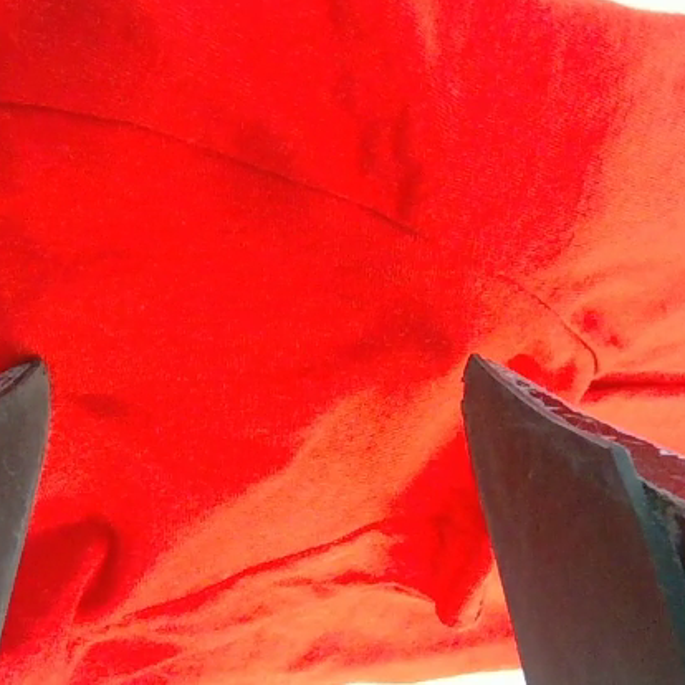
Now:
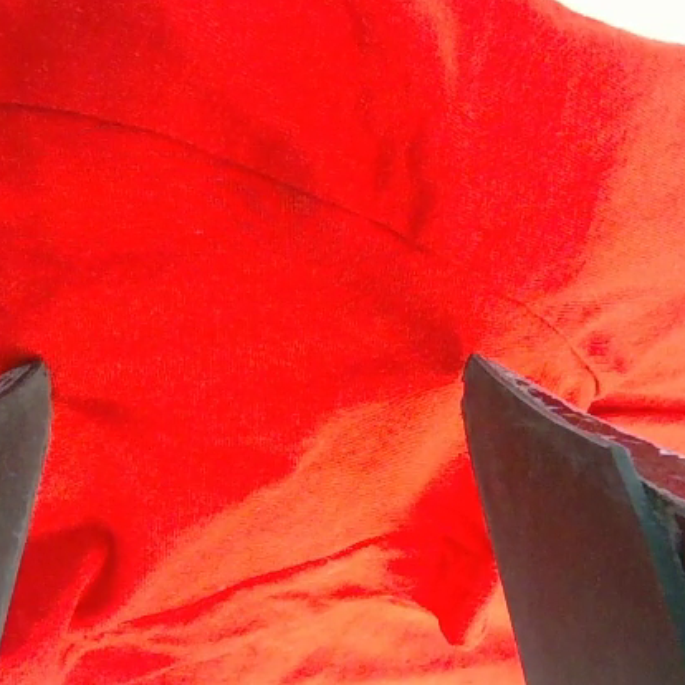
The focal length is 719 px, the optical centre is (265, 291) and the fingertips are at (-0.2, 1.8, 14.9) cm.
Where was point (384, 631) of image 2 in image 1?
[390, 613]
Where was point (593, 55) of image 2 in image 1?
[578, 26]
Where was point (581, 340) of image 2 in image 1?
[574, 315]
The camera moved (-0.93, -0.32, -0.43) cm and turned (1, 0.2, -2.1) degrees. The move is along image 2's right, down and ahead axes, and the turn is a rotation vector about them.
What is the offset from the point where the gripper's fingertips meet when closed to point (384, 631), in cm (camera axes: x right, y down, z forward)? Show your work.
Same point in image 1: (390, 613)
Lens distortion: small
Without the rotation = (390, 613) rotated by (-1, -0.2, 2.1) degrees = (376, 632)
Shift in x = 376 - 384 = -8 px, too small to triangulate
Depth: about 22.7 cm
Right of the camera = (x - centre x) * depth / focal length = (384 - 265) * 22.7 / 719 = 3.8 cm
Down from the camera = (y - centre y) * depth / focal length = (631 - 291) * 22.7 / 719 = 10.7 cm
From the fingertips = (right, down, depth) - fingertips = (3.8, 10.7, 22.7) - (-0.2, 1.8, 14.9) = (4.0, 8.9, 7.8) cm
Between the fingers? no
